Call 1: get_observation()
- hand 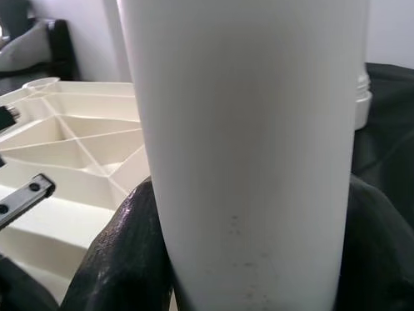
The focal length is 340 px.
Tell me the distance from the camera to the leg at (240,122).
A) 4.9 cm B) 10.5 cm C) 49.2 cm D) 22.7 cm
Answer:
A
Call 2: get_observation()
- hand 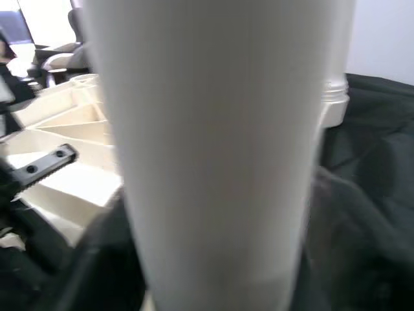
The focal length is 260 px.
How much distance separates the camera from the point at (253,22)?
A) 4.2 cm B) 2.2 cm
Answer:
A
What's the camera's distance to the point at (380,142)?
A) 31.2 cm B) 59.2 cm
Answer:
A
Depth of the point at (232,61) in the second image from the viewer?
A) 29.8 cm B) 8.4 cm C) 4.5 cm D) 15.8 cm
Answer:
C
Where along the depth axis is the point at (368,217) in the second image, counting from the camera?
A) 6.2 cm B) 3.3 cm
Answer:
A
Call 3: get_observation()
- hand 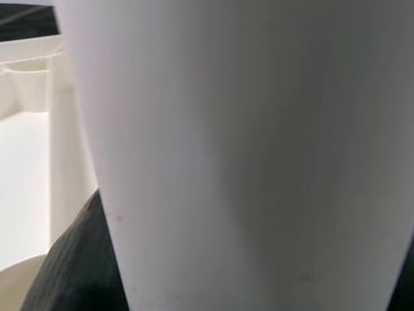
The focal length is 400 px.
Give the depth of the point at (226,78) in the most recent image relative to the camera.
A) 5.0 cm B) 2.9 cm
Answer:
A
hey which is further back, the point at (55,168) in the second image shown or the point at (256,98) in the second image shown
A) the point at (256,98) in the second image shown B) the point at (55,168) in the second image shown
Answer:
B
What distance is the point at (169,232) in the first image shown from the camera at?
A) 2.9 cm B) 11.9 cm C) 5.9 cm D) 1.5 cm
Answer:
C
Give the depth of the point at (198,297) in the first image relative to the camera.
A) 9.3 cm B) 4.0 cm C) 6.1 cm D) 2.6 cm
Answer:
C
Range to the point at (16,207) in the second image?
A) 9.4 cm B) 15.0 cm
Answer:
B
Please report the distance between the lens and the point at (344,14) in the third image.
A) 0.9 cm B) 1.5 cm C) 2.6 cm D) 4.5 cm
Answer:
D
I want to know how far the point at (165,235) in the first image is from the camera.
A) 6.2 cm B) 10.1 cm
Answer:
A
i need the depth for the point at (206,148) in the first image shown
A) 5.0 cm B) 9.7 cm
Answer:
A
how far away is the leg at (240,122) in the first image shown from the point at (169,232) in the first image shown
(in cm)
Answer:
2.4 cm
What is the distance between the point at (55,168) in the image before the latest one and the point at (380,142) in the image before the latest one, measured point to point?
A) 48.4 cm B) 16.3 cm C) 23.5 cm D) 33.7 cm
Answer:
D
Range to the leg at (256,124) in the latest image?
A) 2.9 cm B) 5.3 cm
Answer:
B
